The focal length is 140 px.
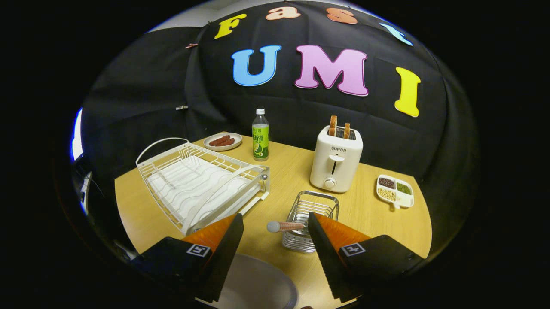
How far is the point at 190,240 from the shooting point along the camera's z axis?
3.00 inches

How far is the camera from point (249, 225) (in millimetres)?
263

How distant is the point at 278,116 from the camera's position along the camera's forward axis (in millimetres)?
688

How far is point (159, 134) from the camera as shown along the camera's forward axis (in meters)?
0.71

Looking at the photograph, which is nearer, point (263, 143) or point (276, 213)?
point (276, 213)

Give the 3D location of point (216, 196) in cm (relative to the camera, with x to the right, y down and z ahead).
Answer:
(-15.6, 10.5, 32.2)

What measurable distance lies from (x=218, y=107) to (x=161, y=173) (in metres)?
0.61

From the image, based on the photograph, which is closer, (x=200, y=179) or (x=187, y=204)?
(x=187, y=204)

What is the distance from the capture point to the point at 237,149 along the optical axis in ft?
1.95

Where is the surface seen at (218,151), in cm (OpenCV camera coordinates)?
(-26.0, -4.5, 57.7)

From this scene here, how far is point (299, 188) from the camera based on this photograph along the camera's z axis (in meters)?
0.38

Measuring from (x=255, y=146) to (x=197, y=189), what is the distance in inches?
10.00

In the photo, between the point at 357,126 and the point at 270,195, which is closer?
the point at 270,195

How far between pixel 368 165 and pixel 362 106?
0.30 meters

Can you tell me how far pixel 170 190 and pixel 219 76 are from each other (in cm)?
80.5

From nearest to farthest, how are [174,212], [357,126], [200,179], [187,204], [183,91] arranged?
[174,212]
[187,204]
[200,179]
[357,126]
[183,91]

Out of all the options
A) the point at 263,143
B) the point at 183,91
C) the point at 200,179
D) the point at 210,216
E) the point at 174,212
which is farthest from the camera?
the point at 183,91

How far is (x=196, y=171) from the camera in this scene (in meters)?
0.42

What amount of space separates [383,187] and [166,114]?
4.161 feet

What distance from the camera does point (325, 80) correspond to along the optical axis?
516mm

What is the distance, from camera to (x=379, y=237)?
0.210 feet

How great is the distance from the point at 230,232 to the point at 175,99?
3.590 ft

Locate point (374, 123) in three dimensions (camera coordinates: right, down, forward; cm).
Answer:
(44.2, -19.6, 52.2)
